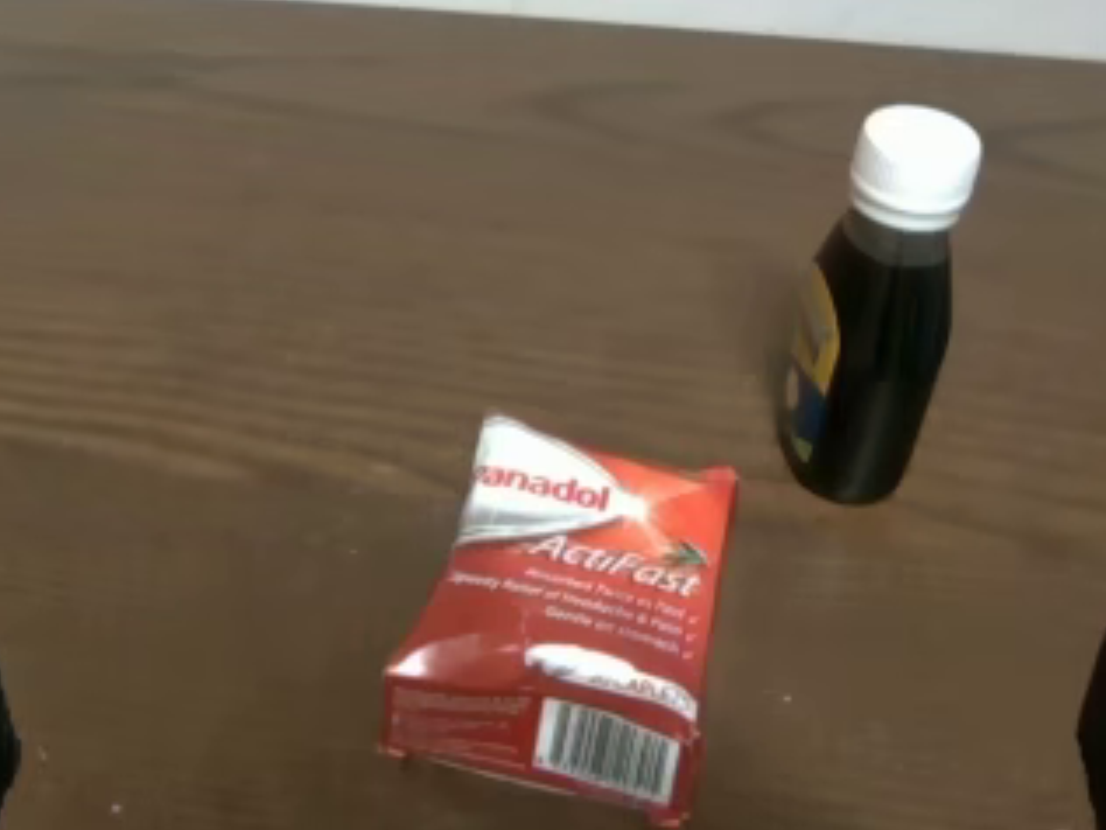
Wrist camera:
An instruction says 'move ___ from the bottle at (873, 320) to reach the red Panadol packet at (547, 674)' in the camera's view. Which word would make it wrong, right or left?

Right

For someone opposite the camera, to bring the bottle at (873, 320) closer to the red Panadol packet at (547, 674), should I say move it to your right or left?

Right

